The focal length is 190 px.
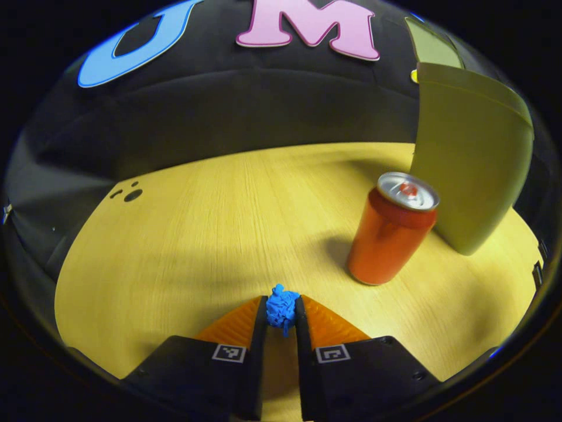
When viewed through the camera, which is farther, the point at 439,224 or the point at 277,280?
the point at 439,224

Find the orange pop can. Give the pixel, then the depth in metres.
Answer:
[391, 227], 0.126 metres

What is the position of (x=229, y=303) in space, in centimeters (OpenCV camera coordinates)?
(-5.2, 10.5, 16.2)

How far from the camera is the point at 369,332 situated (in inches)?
4.96

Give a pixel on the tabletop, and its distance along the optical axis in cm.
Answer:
(209, 234), 24.4 cm

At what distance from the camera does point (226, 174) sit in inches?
15.24

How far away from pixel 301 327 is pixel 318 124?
50.4 cm

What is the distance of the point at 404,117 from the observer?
15.51 inches

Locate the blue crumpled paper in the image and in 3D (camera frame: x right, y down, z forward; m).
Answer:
(281, 307), at (0.001, 0.081, 0.122)

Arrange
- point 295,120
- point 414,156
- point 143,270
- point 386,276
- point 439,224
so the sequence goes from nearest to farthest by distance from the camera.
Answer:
point 386,276 < point 143,270 < point 439,224 < point 414,156 < point 295,120

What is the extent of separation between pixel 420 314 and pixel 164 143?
0.59 m

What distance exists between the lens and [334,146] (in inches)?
20.20

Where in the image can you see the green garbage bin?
(469, 158)

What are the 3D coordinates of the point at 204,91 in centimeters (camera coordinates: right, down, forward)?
(-16.5, -29.7, 30.6)

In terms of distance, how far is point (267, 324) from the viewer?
108mm

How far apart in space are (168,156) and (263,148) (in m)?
0.26

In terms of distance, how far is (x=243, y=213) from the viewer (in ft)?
0.92

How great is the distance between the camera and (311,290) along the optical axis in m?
0.17

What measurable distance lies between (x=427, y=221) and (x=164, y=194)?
0.43m

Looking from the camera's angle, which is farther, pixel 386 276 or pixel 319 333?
pixel 386 276

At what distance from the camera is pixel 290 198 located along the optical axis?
305 mm
